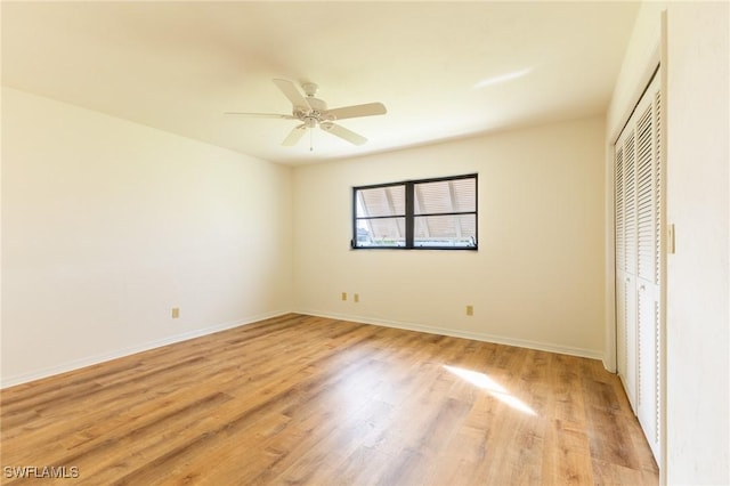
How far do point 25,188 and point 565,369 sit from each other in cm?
494

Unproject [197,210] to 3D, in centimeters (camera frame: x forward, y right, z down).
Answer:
(404, -210, -41)

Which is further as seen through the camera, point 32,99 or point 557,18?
point 32,99

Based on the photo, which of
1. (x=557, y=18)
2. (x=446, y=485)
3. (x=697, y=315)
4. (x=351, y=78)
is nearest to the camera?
(x=697, y=315)

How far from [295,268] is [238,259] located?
108cm

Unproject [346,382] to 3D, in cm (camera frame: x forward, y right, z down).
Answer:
(266, -16, 115)

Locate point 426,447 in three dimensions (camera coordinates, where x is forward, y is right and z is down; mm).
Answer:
(1805, 342, 1148)

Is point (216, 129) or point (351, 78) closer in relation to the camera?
point (351, 78)

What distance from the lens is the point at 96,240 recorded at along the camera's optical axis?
313cm

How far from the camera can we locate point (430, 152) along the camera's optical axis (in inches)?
165

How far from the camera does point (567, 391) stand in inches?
97.0

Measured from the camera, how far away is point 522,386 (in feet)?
8.44

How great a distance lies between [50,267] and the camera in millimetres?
2848

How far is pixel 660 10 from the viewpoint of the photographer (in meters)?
1.33

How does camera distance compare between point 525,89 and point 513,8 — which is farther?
point 525,89

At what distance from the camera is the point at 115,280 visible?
3.27 metres

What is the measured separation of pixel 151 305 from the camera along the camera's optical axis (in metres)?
3.54

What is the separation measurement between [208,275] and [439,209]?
10.3 ft

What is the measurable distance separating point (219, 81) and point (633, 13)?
272 centimetres

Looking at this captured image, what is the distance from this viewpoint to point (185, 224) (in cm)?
390

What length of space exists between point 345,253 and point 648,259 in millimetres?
3642

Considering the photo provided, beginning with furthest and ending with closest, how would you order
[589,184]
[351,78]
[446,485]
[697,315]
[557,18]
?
[589,184] → [351,78] → [557,18] → [446,485] → [697,315]

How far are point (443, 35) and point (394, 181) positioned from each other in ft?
8.40
